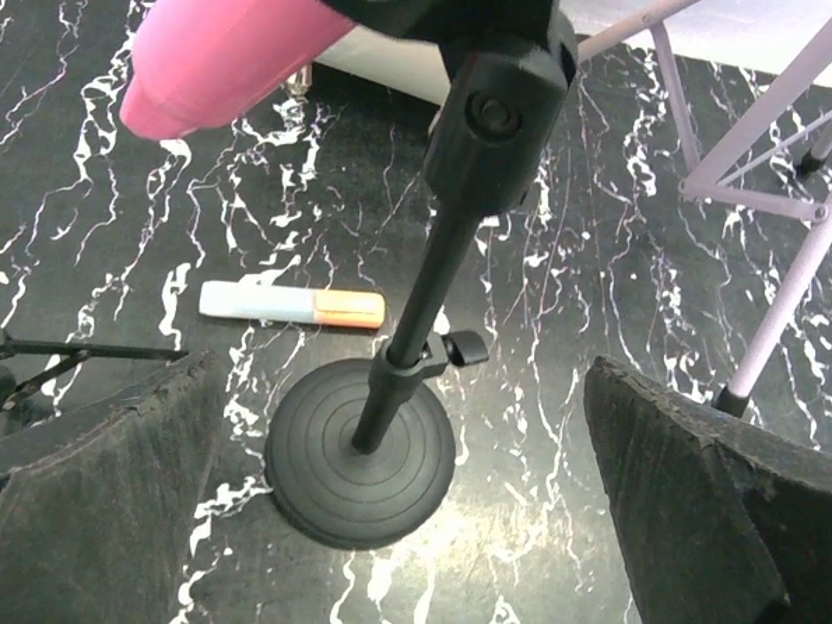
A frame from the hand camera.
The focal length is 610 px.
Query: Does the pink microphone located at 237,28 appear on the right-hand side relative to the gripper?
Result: No
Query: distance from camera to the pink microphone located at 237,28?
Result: Estimated at 11.9 centimeters.
